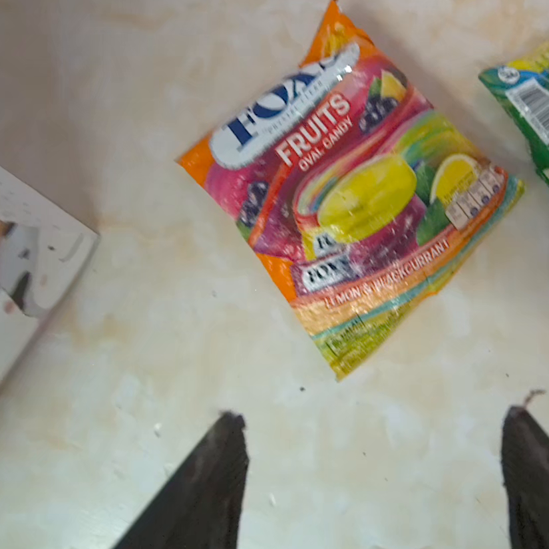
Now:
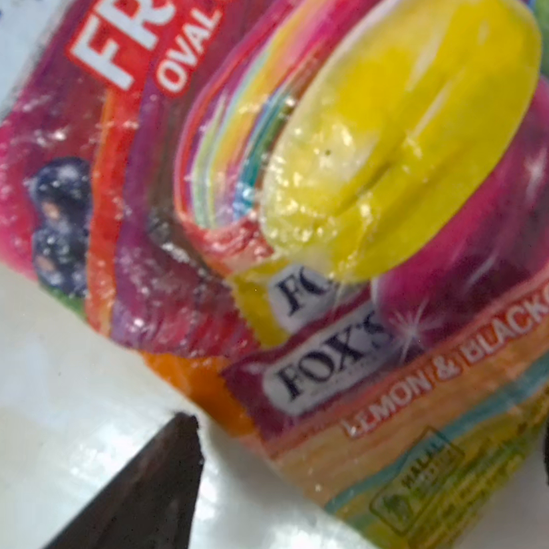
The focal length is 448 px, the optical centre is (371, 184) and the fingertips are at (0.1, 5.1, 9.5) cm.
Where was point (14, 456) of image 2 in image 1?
[234, 324]
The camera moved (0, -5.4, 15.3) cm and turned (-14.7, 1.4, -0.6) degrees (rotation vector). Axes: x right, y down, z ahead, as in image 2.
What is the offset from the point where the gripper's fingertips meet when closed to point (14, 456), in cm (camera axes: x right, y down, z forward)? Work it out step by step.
Match in image 1: (234, 324)
Lens distortion: small
With the camera's turn undone = (234, 324) rotated by (14.7, -1.4, 0.6) degrees = (227, 204)
Shift in y = 204 - 456 = -252 px
Pixels from centre = 204 - 184 = 20 px
Depth = (focal length * move down - pixels from centre * move ahead) / shift = (448 * (-5.4) - 20 * 15.3) / (-252) = (-2419.2 - 306) / (-252) = -2725.2 / (-252) = 10.8 cm
Right of the camera ≈ -8.6 cm
Down from the camera ≈ 6.1 cm
From the fingertips = (right, down, depth) - fingertips = (-8.6, 6.1, 10.8) - (0.1, 5.1, 9.5) = (-8.7, 1.0, 1.3) cm
Is that point where the fingertips would close? no
